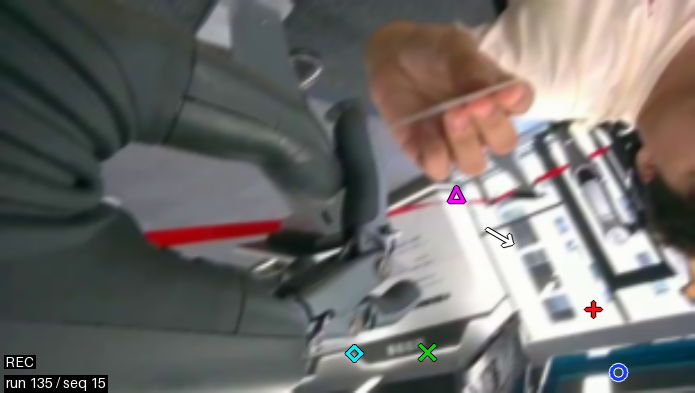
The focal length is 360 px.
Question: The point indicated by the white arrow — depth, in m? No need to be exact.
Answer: 4.8 meters.

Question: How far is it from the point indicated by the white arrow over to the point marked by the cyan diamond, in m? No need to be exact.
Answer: 2.7 meters.

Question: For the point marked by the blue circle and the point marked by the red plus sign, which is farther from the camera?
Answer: The point marked by the red plus sign.

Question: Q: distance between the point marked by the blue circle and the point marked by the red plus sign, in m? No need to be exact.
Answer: 1.5 meters.

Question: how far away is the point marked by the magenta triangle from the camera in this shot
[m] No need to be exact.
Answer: 5.2 meters.

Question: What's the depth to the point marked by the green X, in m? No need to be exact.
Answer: 4.6 meters.

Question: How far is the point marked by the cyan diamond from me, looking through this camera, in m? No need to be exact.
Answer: 5.1 meters.

